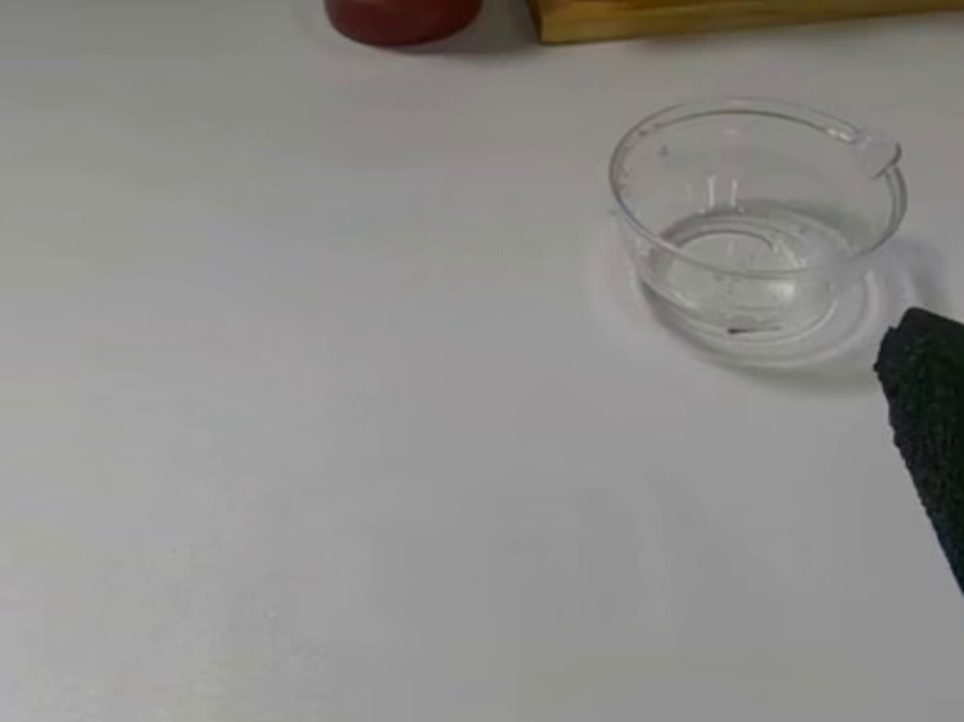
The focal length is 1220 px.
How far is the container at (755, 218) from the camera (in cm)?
39.6
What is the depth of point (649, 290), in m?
0.398
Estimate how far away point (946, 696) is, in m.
0.294
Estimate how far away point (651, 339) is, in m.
0.384
